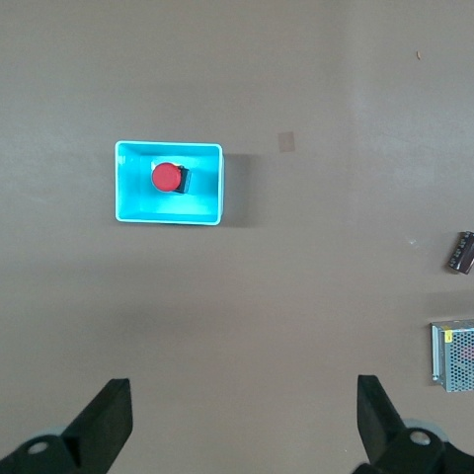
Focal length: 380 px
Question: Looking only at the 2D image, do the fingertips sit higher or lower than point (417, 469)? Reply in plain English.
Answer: The fingertips are higher in the 2D image.

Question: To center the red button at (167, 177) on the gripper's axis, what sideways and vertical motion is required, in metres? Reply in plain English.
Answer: To center the red button at (167, 177) on the tool axis, the gripper moves 0.126 metres to the left and 0.116 metres up.

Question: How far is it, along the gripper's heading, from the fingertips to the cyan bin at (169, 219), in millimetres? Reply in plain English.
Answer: Projected onto the approach axis, the distance from the fingertips to the cyan bin at (169, 219) comes to 371 millimetres.

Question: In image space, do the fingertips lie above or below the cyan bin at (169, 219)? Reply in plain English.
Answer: In the picture, the fingertips are below the cyan bin at (169, 219).

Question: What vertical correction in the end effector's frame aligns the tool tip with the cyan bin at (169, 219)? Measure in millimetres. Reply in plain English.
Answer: For the arm to point straight at the cyan bin at (169, 219), its up/down shift in the end effector's frame is 60 millimetres up.

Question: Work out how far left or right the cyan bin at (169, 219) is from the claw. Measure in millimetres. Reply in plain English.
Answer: Seen from the wrist camera, the cyan bin at (169, 219) is offset from the fingertips by 130 millimetres to the left.

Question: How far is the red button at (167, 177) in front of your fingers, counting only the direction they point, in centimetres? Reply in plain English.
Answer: Counting only the direction the gripper points, the red button at (167, 177) is ahead of the jaw tips by 35.0 centimetres.

